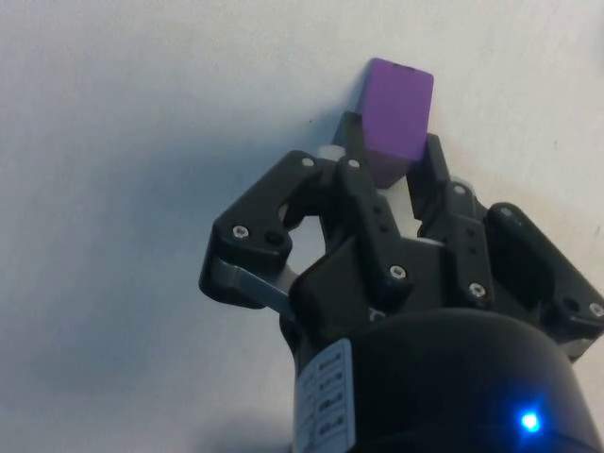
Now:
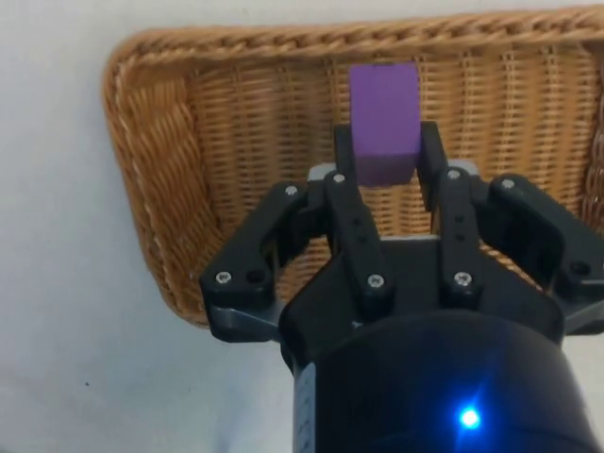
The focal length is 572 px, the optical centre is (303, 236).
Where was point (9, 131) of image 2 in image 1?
out of view
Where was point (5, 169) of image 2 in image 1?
out of view
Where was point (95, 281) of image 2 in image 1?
out of view
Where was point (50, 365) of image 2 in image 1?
out of view
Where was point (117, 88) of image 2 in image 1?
out of view
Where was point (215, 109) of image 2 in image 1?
out of view
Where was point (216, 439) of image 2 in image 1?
out of view
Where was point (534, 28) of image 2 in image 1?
out of view
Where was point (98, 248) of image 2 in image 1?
out of view
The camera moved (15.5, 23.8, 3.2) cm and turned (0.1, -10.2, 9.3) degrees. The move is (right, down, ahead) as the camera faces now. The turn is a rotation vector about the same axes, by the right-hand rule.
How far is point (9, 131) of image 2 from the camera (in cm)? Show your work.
Match in image 1: out of view, so can't triangulate
Depth ≈ 37.8 cm
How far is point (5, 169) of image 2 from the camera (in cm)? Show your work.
Match in image 1: out of view, so can't triangulate
Depth ≈ 39.3 cm
